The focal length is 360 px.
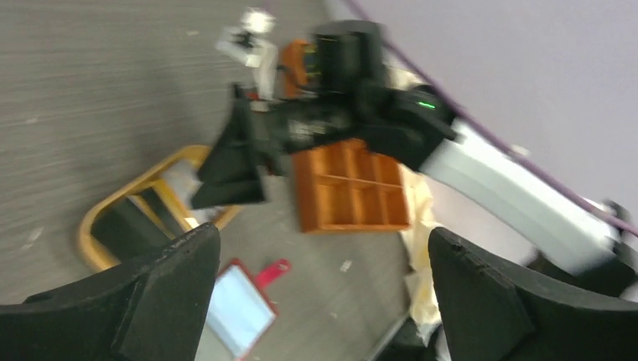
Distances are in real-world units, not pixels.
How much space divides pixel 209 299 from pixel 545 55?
2.341ft

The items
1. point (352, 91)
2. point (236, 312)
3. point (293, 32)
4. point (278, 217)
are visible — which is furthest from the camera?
point (293, 32)

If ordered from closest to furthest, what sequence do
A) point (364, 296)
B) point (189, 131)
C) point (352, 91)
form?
point (352, 91) < point (189, 131) < point (364, 296)

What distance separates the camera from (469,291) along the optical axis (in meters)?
0.10

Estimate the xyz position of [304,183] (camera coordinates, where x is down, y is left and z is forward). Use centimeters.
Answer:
(0.4, 2.3, 59.7)

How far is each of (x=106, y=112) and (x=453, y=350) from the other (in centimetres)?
45.3

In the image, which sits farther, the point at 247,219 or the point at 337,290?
the point at 337,290

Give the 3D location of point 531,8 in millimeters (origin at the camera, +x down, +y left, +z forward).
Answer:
(-300, -372, 620)

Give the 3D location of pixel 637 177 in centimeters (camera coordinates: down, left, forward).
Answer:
(-0.6, -54.5, 59.8)

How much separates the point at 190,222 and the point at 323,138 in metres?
0.20

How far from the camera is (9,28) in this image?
1.273ft

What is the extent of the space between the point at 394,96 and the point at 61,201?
35.5 centimetres

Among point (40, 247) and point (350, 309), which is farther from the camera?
point (350, 309)

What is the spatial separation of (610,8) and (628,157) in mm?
246

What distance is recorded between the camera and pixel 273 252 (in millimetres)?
543

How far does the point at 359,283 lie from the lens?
656 millimetres

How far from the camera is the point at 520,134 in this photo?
0.69m

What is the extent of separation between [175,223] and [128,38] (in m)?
0.25

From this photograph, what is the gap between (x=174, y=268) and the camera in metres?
0.10

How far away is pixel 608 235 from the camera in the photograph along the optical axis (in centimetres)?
31.9

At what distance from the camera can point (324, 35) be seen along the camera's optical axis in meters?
0.32

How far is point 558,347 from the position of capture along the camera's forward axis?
0.205 ft

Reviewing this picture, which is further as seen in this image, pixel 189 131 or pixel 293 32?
pixel 293 32
